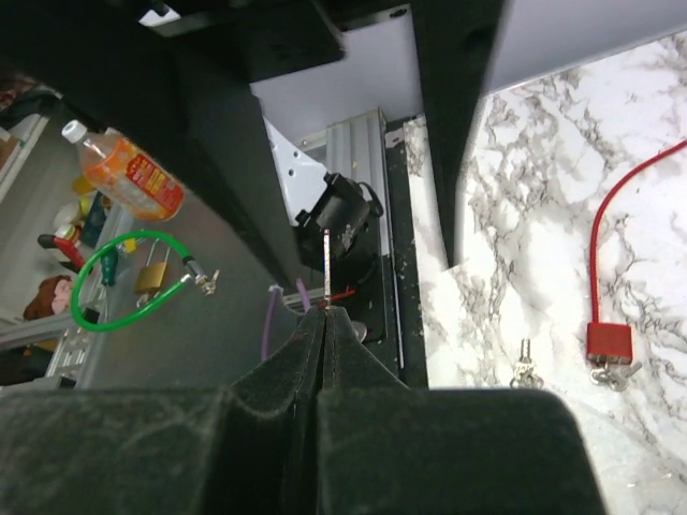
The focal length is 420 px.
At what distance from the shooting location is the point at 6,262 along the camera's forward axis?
1889mm

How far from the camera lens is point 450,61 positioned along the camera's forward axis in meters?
0.09

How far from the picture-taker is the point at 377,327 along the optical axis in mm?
471

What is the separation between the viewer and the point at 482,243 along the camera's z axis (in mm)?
475

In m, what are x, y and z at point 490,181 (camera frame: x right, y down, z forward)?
(0.175, -0.095, 0.514)

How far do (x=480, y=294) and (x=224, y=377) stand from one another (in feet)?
1.06

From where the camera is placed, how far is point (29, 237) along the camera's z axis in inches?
79.49

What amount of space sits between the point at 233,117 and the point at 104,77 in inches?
1.72

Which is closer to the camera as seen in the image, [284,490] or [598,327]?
[284,490]

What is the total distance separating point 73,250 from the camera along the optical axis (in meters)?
0.73

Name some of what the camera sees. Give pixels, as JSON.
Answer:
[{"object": "key", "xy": [325, 263]}]

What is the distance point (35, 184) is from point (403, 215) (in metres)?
2.31

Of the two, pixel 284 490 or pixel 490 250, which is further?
pixel 490 250

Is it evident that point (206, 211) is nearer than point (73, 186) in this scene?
Yes

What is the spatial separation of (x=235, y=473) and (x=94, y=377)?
0.71 m

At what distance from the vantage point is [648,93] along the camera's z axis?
0.49 m

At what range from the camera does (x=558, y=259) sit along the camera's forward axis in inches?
16.91

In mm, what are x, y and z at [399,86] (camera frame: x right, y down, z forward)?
(81, -263, 638)
